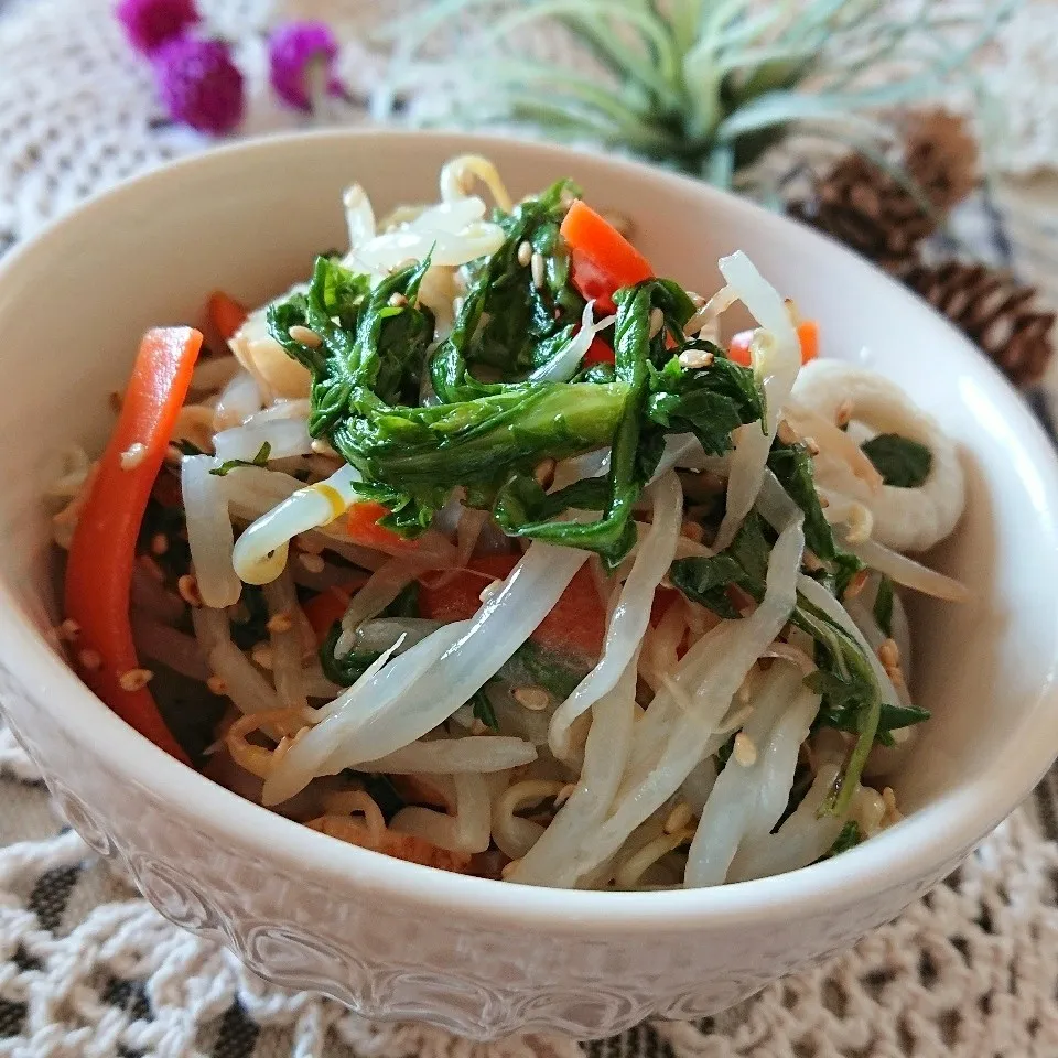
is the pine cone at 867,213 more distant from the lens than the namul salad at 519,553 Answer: Yes
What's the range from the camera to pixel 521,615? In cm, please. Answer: About 18.1 cm
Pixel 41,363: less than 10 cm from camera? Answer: No
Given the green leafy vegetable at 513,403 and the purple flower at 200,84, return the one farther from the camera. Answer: The purple flower
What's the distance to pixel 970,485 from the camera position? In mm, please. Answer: About 215 mm
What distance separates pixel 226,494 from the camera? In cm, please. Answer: About 19.1 cm
